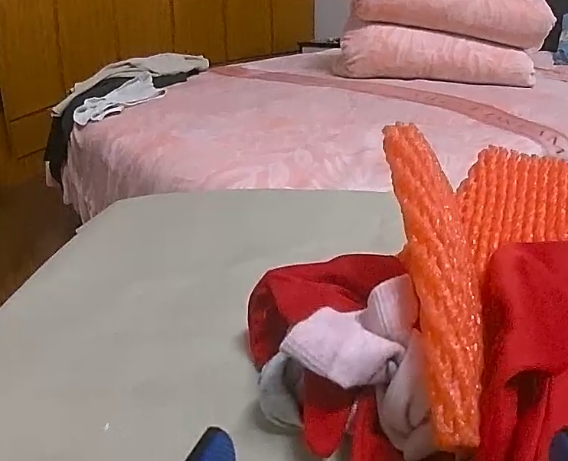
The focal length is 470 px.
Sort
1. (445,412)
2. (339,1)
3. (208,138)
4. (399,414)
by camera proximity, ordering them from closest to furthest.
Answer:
1. (445,412)
2. (399,414)
3. (208,138)
4. (339,1)

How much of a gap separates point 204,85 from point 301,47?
191.6 centimetres

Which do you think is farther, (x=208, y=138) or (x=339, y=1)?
(x=339, y=1)

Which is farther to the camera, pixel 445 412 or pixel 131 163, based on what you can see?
pixel 131 163

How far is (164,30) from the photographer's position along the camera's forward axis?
2902mm

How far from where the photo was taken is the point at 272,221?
1.301 ft

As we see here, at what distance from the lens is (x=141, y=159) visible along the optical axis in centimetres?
84.8

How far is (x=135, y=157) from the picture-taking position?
0.874 metres

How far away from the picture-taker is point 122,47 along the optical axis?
277.9 cm

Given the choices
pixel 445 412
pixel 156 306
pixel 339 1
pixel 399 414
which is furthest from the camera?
pixel 339 1

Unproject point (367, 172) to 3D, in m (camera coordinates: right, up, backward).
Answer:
(0.110, 0.080, -0.633)

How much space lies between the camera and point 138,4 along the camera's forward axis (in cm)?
271.8

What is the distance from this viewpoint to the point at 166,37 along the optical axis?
292.5 centimetres

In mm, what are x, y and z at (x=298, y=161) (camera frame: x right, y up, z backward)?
(19, 98, -670)

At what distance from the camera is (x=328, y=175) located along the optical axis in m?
0.620

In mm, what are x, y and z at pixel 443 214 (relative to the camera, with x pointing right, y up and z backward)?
(58, 7, -165)

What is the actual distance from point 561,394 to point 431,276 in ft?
0.193

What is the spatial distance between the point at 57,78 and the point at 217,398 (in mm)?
2957

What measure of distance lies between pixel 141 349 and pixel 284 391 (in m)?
0.119

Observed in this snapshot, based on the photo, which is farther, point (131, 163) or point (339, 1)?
point (339, 1)

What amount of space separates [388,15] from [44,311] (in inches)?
50.65

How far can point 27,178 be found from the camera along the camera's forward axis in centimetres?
267.3

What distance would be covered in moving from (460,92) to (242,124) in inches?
24.04
